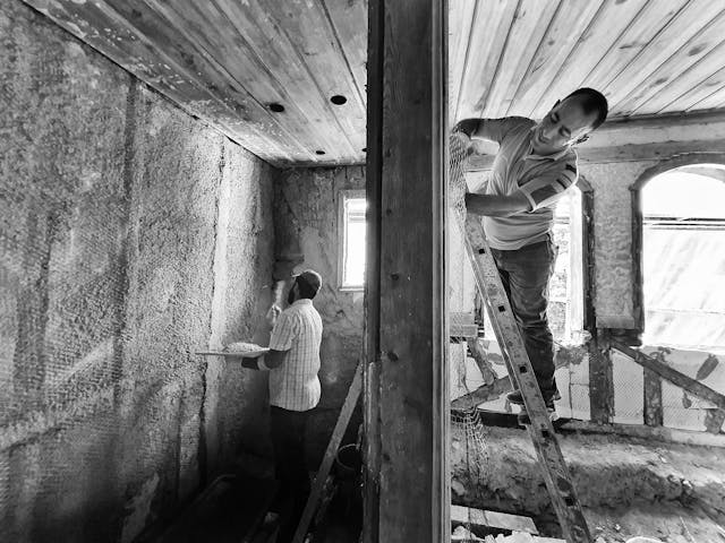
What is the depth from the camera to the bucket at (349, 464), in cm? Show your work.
Opposite edges: (348, 443), (348, 480)
Physical size across the line of sight ≈ 32.3 cm
Size in the image = 480 − 443 = 37 px
Focal length ≈ 330 px
Depth = focal length × physical size / size in the image = 330 × 32.3 / 37 = 288.1 cm
